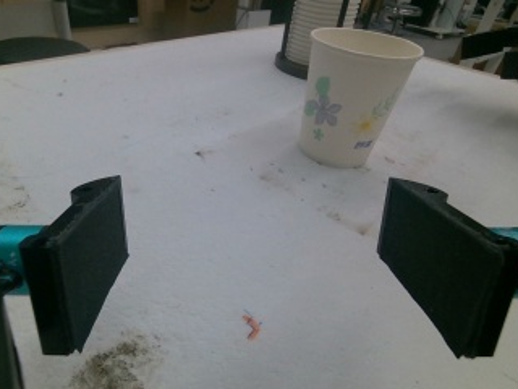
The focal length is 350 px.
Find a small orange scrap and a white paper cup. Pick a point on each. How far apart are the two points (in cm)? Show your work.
Small orange scrap: pixel (251, 321), depth ≈ 14.5 cm
White paper cup: pixel (363, 60), depth ≈ 20.2 cm
Gap in the image plane ≈ 14.7 cm
Depth gap = 20.2 − 14.5 = 5.7 cm
Total distance = √(gap in the image plane² + depth gap²) = √(14.7² + 5.7²) = 15.8 cm
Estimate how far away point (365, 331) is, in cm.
14.6
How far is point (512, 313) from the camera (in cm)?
16.1
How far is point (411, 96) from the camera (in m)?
0.40
